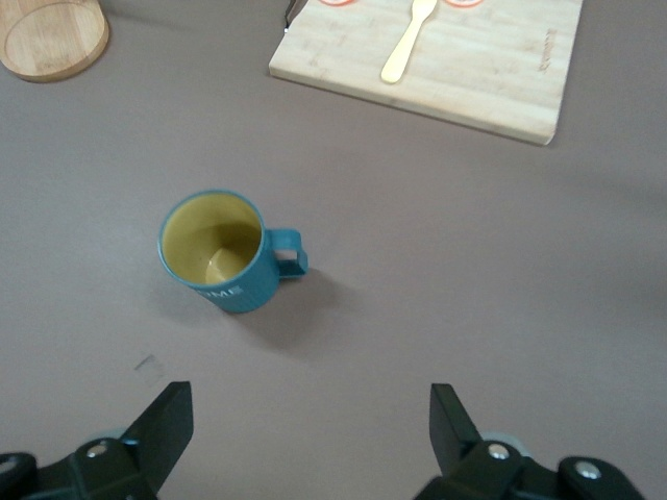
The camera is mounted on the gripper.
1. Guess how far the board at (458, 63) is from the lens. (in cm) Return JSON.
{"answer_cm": 46.4}
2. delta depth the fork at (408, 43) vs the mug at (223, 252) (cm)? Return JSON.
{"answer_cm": 7.9}
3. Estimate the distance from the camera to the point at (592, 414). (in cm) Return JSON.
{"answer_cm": 34.0}
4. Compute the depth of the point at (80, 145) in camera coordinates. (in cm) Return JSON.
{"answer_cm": 46.5}
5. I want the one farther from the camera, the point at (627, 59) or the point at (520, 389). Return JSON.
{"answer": "point at (627, 59)"}
